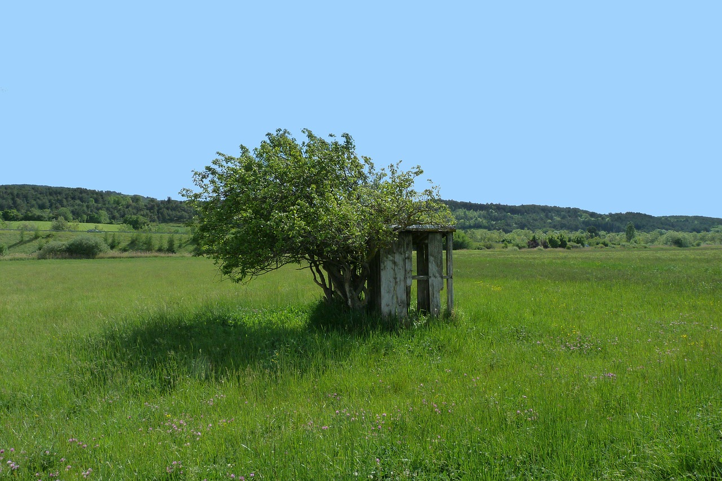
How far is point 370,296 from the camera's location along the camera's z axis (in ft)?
37.9

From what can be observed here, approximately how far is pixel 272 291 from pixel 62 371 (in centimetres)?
1027

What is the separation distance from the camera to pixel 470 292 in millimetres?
17062

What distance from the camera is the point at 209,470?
4066mm

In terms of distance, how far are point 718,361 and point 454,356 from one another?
4.50 metres

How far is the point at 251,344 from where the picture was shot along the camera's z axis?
892cm

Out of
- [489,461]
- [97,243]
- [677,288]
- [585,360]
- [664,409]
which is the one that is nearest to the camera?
[489,461]

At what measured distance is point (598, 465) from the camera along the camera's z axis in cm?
393

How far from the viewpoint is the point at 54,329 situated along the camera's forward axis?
1112 centimetres

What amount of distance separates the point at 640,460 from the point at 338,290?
27.4ft

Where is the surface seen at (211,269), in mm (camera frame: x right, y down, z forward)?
(-16005, 3074, 42781)

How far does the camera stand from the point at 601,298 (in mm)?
14820

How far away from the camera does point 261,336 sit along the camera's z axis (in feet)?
31.0

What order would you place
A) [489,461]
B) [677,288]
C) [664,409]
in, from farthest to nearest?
[677,288]
[664,409]
[489,461]

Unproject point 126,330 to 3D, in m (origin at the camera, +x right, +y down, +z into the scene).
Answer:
(-6.04, 2.31, 10.29)

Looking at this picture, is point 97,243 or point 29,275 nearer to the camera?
point 29,275

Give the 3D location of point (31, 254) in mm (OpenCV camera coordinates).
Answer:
(-58580, 2506, 71125)

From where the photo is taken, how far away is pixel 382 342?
340 inches

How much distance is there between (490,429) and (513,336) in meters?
5.33

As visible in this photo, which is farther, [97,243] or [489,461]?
[97,243]

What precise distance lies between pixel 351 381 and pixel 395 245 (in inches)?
169

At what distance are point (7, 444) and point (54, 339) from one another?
5.99 m

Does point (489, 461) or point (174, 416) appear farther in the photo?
point (174, 416)
